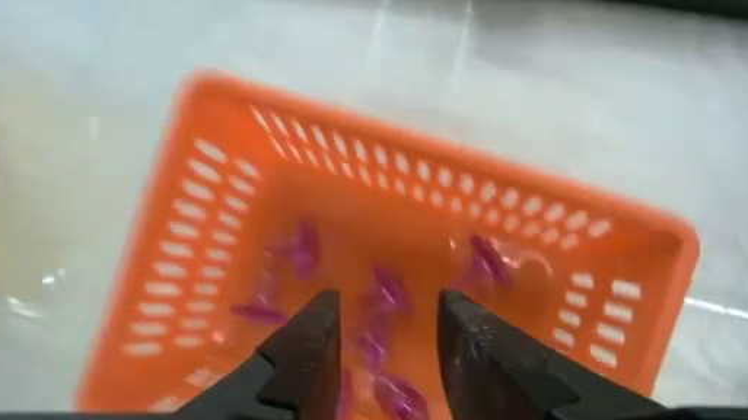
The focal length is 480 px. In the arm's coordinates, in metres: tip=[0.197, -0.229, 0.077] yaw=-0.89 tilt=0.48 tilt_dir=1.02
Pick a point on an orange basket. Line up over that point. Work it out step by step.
Orange basket: pixel (430, 158)
Where the gripper would land: (415, 301)
Gap right in the picture ≈ 0.007 m
Gap up in the picture ≈ 0.044 m
Picture right, in the arm's axes = (cos(yaw), sin(yaw)) = (cos(-0.89), sin(-0.89)) = (0.629, -0.777)
Picture up, in the arm's axes = (-sin(yaw), cos(yaw)) = (0.777, 0.629)
Move = gap right * picture right + gap up * picture up = 0.007 * (0.629, -0.777) + 0.044 * (0.777, 0.629) = (0.039, 0.022) m
New position = tip + move = (0.197, -0.229) + (0.039, 0.022) = (0.236, -0.207) m
Distance to move = sqrt(0.039^2 + 0.022^2) = 0.045 m
Lined up to begin with (within 0.02 m)? 0.045 >= 0.02, so no
